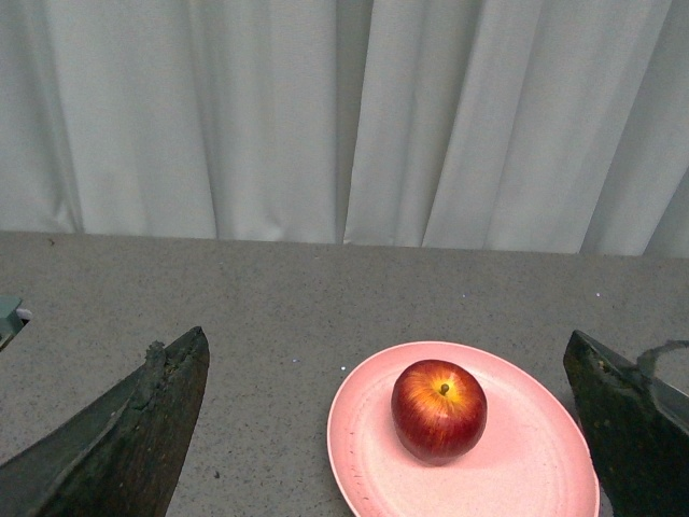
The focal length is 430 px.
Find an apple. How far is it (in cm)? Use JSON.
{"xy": [438, 404], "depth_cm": 34.2}
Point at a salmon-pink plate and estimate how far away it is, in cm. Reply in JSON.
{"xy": [530, 469], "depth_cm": 37.0}
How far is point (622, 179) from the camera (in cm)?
66.0
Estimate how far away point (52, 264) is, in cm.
60.0
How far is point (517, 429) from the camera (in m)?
0.40
